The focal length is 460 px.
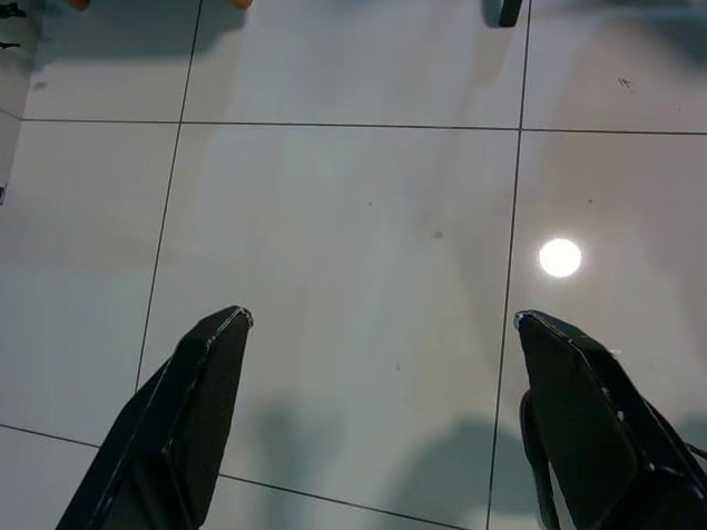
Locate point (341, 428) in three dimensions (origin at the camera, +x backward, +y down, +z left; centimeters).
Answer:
(-66.4, 23.9, 1.7)

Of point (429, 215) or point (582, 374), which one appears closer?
point (582, 374)

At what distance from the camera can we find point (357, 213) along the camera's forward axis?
0.725 meters

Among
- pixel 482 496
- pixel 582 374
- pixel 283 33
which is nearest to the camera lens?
pixel 582 374

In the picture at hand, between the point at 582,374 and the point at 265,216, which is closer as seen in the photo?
the point at 582,374

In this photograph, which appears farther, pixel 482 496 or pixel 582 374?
pixel 482 496

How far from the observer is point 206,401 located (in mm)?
82

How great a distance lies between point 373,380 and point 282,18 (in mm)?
670

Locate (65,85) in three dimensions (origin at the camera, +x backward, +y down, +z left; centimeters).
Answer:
(-90.9, -36.0, 57.7)

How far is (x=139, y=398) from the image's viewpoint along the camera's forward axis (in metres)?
0.078

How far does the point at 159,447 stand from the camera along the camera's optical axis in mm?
68

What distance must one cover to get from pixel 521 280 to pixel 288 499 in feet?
1.533

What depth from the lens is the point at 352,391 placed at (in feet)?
2.195

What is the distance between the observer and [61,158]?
34.83 inches

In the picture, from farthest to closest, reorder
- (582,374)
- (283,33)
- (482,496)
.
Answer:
(283,33) → (482,496) → (582,374)

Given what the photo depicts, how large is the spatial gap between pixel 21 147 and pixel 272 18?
56.4cm

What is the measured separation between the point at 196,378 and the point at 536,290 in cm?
62.5

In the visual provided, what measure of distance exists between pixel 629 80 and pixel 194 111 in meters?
0.724

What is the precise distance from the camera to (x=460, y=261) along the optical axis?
66.6 cm

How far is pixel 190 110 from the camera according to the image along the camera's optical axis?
33.11 inches

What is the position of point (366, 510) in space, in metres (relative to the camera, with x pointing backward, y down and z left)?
(-0.641, 0.348, -0.019)

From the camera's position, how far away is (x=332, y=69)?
80.0cm

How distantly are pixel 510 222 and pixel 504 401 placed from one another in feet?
0.831
